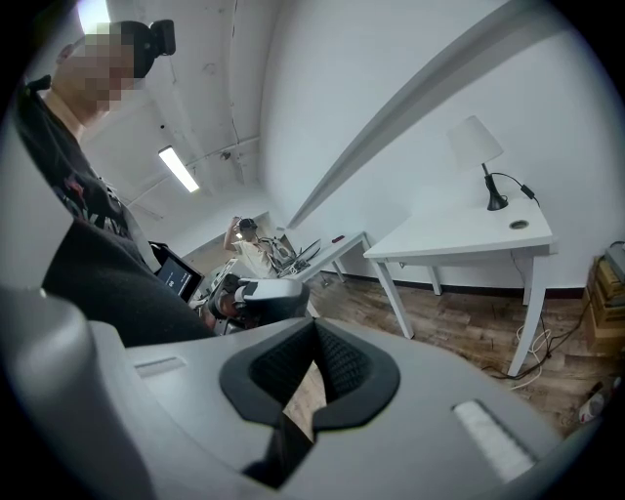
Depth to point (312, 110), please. Around 1039 millimeters.
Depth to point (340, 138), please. Around 1009 millimeters.
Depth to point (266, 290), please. Around 167 millimeters.
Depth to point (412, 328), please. Around 916 millimeters.
